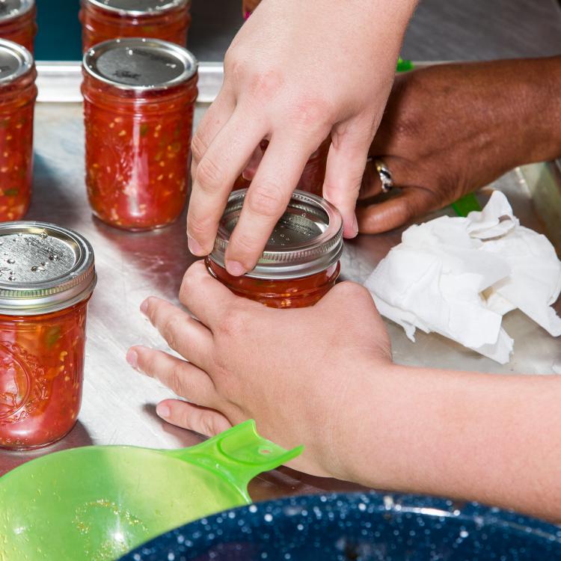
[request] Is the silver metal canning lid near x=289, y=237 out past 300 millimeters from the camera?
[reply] yes
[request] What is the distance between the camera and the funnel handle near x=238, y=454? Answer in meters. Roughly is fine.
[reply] 0.65 meters
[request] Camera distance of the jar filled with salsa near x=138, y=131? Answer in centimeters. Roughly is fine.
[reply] 86 centimeters
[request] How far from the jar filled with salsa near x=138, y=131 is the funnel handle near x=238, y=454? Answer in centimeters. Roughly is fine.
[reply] 28 centimeters
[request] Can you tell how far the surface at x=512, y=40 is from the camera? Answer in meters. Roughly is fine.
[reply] 1.20 meters
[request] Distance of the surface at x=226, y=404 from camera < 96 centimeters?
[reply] yes
